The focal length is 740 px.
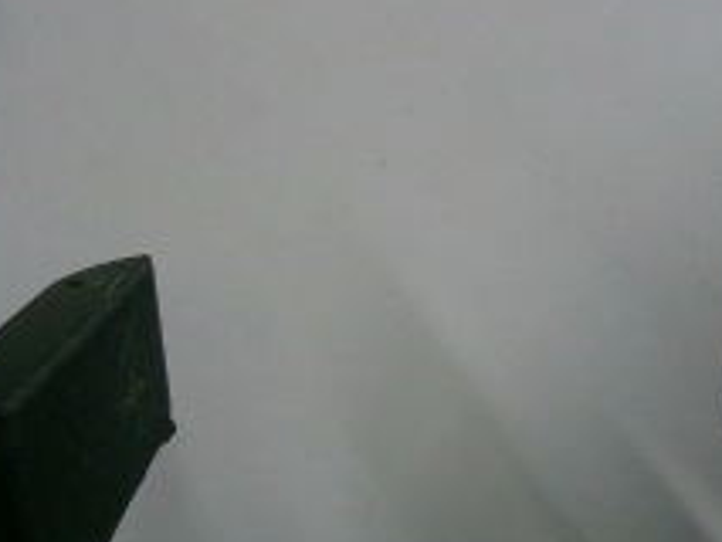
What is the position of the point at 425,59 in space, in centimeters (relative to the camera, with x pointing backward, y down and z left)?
(-18.4, -5.2, -1.6)

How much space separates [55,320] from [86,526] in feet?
0.075

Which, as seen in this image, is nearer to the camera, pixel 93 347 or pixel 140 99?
pixel 93 347

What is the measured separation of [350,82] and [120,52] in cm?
6.7

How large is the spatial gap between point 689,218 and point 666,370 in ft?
0.115

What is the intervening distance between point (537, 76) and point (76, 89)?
0.119 metres

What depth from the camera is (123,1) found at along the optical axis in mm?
216

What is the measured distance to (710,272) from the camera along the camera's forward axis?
0.140 m

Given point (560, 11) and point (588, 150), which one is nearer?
point (588, 150)

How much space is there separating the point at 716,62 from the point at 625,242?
5.4cm

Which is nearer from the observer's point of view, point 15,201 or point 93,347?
point 93,347

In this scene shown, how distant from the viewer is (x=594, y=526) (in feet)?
0.393

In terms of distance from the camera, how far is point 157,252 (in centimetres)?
16.7

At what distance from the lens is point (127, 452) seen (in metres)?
0.090

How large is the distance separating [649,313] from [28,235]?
139mm

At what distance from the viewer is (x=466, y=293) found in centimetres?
14.8

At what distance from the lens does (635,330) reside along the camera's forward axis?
5.38 inches

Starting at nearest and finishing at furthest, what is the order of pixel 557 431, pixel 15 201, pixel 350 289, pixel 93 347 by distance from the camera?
pixel 93 347 → pixel 557 431 → pixel 350 289 → pixel 15 201

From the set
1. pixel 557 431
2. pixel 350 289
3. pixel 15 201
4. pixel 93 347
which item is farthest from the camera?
pixel 15 201

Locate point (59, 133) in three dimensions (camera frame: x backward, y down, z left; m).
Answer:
(-0.193, -0.035, 0.076)

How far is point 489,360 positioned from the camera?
0.456ft

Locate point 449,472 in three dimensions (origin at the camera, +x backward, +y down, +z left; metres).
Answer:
(-0.130, 0.036, -0.016)

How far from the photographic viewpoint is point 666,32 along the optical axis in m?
0.175
